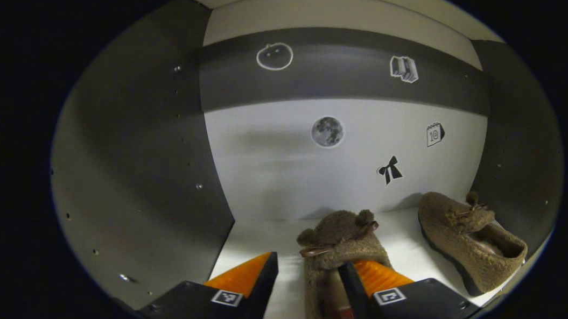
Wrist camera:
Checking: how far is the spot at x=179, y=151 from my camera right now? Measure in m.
0.159 m

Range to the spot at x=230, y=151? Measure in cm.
22.9 cm

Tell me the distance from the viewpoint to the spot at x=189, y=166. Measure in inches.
6.9 in

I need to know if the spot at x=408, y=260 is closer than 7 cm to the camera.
no

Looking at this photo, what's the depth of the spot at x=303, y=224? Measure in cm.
25.2 cm

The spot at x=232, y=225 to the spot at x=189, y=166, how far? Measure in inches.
5.6 in

